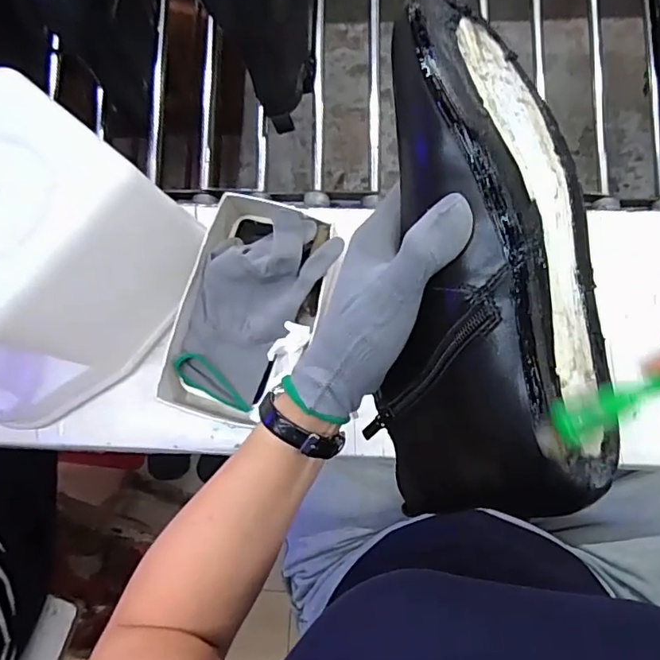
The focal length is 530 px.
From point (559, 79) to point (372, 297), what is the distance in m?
0.623

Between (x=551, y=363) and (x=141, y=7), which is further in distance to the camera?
(x=141, y=7)

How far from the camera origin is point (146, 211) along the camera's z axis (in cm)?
40.8

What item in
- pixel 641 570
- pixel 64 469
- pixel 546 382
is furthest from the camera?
pixel 64 469

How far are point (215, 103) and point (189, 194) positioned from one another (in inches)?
4.17

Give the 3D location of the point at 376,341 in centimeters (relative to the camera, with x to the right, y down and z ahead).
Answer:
(2.5, 0.7, 27.0)

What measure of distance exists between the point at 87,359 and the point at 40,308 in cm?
8.8

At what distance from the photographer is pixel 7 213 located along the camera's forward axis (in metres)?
0.384

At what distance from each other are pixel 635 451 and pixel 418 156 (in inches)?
13.37

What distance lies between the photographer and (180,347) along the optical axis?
474 millimetres

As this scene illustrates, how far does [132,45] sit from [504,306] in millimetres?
536

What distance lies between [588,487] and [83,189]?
35.1 cm

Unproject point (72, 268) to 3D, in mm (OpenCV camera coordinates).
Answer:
(-169, -39, 390)

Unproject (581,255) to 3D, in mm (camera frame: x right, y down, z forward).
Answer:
(129, -38, 262)

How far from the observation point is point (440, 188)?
26.2 cm

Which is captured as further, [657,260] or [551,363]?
[657,260]

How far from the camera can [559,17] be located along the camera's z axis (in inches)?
29.07

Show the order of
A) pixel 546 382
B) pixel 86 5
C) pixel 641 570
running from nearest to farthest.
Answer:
1. pixel 546 382
2. pixel 641 570
3. pixel 86 5

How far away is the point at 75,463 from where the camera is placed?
50.68 inches

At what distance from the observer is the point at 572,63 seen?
714 mm

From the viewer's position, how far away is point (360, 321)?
27.1cm

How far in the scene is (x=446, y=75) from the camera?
247mm

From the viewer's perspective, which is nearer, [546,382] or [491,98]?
[546,382]
